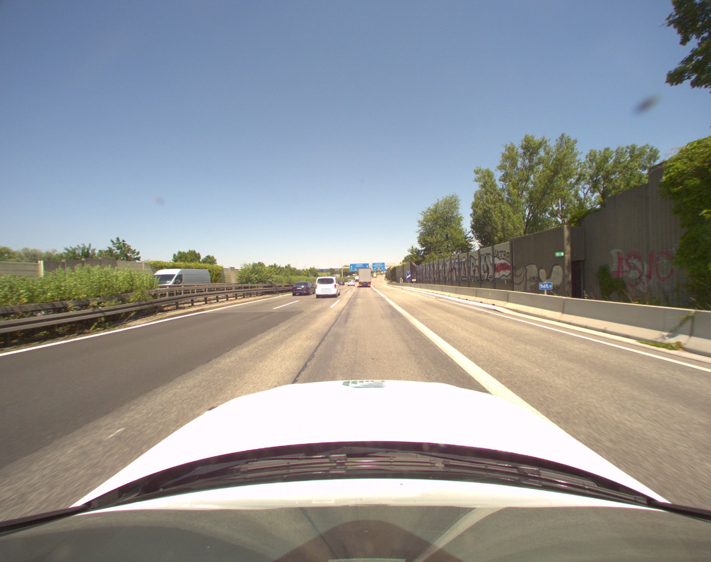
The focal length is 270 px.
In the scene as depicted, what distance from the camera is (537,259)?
12126 mm

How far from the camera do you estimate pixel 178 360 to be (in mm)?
5407

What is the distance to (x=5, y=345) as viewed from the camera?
24.3 ft

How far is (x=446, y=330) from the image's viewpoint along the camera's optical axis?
789cm

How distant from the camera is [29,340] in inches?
314

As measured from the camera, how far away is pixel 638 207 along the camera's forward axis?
8572 mm

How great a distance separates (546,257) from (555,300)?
117 inches

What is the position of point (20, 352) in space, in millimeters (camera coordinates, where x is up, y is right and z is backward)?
(-1795, -8519, -6656)

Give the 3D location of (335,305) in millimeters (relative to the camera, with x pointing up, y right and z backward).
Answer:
(-1586, -1540, -16191)

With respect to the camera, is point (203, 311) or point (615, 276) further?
point (203, 311)

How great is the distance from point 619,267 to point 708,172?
3869 millimetres

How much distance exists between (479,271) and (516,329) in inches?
452

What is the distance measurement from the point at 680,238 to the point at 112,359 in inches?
541

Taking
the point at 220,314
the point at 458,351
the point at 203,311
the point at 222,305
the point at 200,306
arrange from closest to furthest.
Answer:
the point at 458,351
the point at 220,314
the point at 203,311
the point at 200,306
the point at 222,305

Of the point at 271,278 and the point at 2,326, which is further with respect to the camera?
the point at 271,278

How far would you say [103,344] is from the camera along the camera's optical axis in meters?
7.15

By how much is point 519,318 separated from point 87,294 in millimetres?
15798

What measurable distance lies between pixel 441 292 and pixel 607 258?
526 inches

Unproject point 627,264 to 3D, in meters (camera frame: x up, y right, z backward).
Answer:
(0.48, 9.07, -9.03)

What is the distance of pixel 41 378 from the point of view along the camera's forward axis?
4.58 m

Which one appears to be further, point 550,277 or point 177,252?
point 177,252

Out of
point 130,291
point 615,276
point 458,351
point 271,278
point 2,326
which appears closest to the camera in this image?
point 458,351

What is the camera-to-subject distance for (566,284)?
34.5ft
